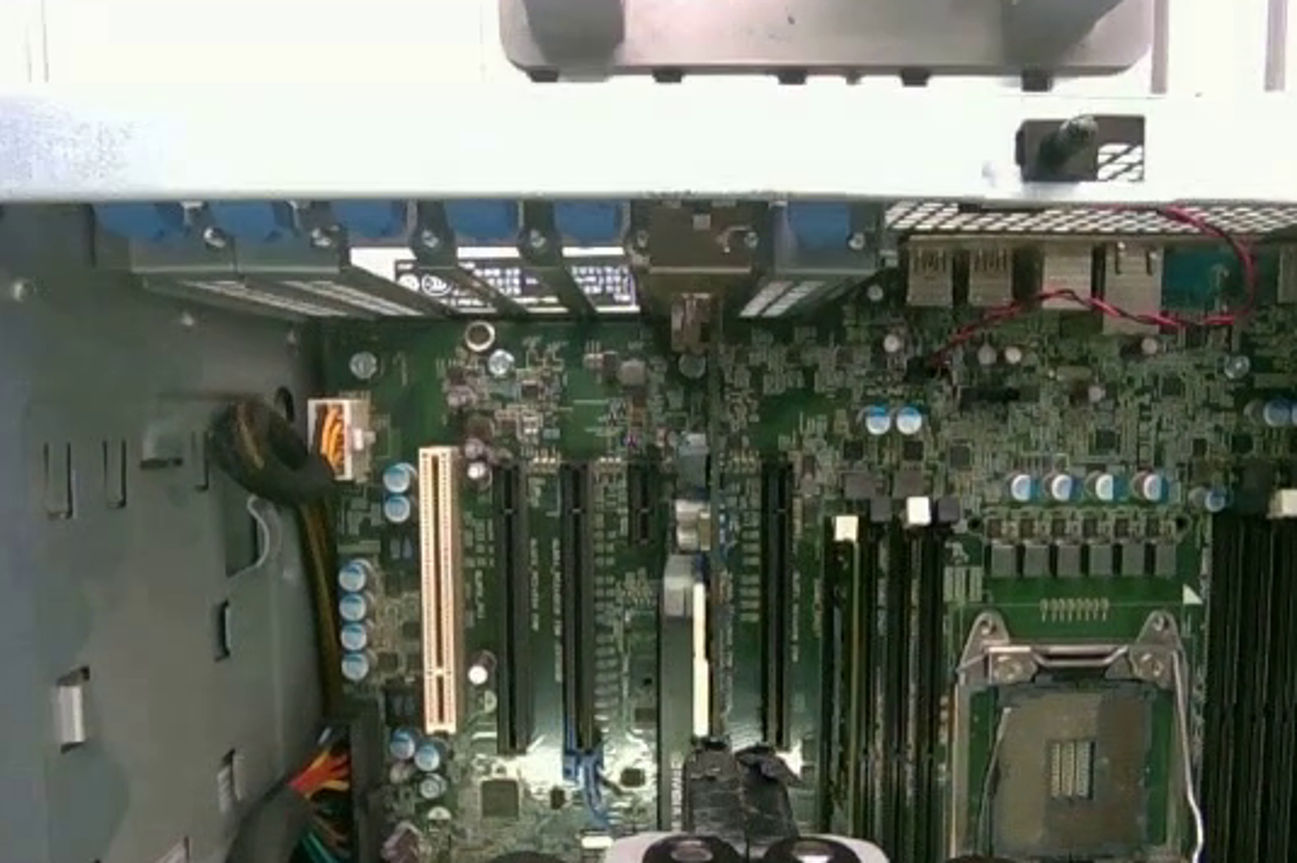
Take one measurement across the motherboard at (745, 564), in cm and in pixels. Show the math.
Physical span ≈ 27.2 cm
Endpoints: (343, 565), (1213, 563)
Span in pixels = sqrt((1213 - 343)^2 + (565 - 563)^2) = 870 px
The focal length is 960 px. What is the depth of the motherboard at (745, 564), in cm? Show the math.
Depth = focal length * physical span / span in pixels = 960 * 27.2 / 870 = 30.0 cm
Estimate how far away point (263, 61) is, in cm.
29.9
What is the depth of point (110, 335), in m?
0.187
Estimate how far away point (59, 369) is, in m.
0.172
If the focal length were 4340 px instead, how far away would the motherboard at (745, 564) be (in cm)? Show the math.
Depth = focal length * physical span / span in pixels = 4340 * 27.2 / 870 = 135.7 cm
